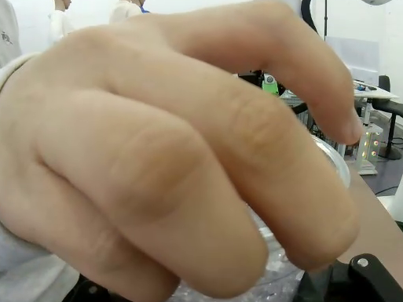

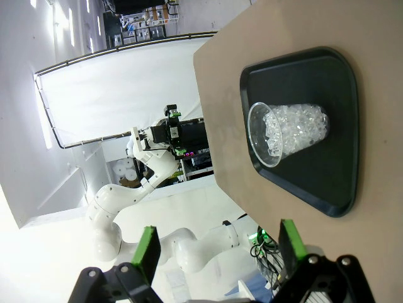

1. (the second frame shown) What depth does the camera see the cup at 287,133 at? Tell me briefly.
Around 0.9 ft.
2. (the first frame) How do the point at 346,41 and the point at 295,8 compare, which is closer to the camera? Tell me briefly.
The point at 295,8, by the look of it.
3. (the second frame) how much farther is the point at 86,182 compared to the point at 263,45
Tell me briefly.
Around 11.5 ft deeper.
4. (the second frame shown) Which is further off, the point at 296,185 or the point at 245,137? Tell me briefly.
The point at 245,137 is further.
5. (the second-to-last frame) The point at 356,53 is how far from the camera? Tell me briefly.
Maybe 6.4 ft.
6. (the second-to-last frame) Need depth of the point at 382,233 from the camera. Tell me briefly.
Estimated at 1.6 ft.
